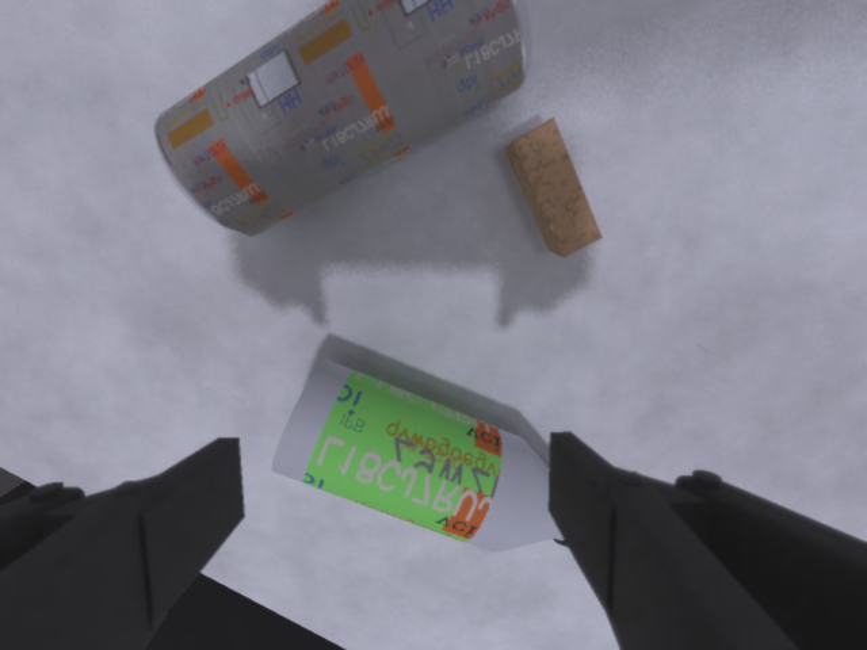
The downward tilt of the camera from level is 72°.
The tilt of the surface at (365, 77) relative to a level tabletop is 14°.
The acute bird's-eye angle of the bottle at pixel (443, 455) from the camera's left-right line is 23°.
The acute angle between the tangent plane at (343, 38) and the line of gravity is 76°.
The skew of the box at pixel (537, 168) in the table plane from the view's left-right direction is 61°.
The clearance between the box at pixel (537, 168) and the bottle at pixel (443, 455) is 91 mm.
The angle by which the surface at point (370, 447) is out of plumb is 59°.
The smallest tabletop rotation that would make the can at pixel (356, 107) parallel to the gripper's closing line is 26°.
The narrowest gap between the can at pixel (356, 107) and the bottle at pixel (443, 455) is 65 mm.
